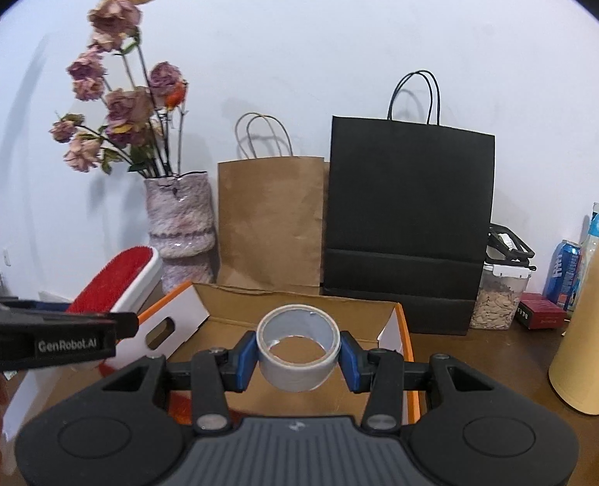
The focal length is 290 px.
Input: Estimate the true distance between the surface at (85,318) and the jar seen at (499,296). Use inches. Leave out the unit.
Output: 21
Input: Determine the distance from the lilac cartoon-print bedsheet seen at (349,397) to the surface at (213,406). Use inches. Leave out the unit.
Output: Lilac cartoon-print bedsheet not visible.
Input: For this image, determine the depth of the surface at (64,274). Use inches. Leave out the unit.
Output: 30
